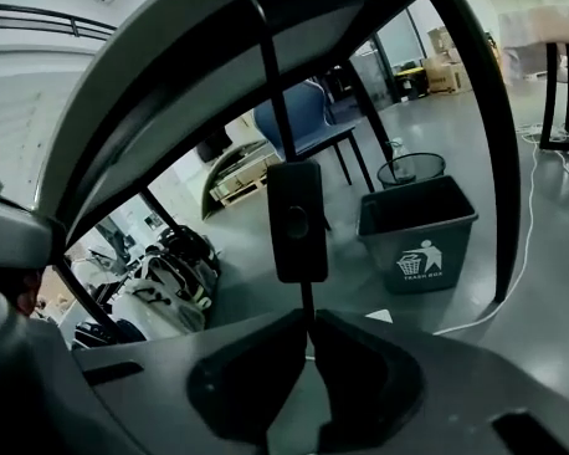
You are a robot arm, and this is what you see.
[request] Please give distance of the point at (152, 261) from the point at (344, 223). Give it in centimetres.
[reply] Just about 95.6 cm.
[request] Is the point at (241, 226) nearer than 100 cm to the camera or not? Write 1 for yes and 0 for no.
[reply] 0
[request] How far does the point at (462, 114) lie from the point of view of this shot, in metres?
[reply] It's 1.160 m away.
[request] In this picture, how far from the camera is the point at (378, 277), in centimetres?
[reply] That's 58.9 cm.
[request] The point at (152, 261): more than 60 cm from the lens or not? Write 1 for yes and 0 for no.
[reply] 1
